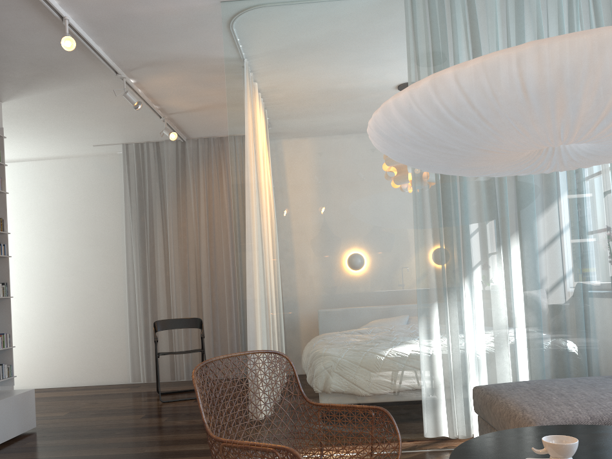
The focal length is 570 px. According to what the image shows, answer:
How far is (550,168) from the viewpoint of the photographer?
2.50 meters

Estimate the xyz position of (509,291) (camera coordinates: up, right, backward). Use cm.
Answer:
(-36, 120, -335)

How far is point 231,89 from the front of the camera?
354cm

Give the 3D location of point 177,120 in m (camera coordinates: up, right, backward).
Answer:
(1.11, -1.31, -5.90)

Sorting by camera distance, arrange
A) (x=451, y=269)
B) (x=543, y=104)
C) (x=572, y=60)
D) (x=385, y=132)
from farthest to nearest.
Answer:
(x=451, y=269) > (x=385, y=132) > (x=543, y=104) > (x=572, y=60)

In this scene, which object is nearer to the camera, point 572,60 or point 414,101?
point 572,60

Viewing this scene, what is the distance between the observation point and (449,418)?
329 centimetres

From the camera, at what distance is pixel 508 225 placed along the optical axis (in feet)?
11.1

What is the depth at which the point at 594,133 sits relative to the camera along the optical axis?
193cm

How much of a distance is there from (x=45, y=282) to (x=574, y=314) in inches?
231

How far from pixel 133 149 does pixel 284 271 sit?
152 inches

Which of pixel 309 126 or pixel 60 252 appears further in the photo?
pixel 60 252

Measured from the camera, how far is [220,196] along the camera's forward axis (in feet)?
21.3

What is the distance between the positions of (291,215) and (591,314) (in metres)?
1.85

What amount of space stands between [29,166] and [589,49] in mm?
6794

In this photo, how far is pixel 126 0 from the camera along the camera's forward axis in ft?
11.6

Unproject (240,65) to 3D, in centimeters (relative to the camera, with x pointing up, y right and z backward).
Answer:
(100, -40, -356)

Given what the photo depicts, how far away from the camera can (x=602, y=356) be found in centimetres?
329

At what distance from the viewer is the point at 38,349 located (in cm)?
674

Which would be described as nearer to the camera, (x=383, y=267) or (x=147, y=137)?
(x=383, y=267)

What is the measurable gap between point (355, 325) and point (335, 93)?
4.62 ft

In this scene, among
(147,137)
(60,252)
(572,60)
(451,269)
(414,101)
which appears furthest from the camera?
(60,252)

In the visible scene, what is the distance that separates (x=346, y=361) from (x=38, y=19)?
2869 millimetres
